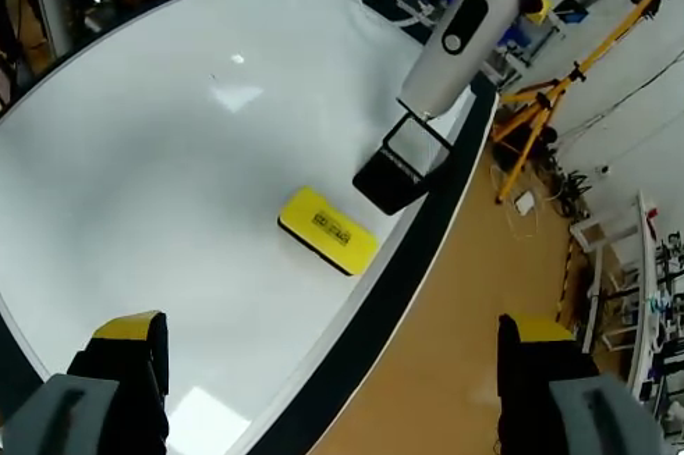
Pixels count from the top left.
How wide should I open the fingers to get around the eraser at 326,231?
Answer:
53 millimetres
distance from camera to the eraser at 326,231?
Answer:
317 millimetres
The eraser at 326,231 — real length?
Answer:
113 millimetres
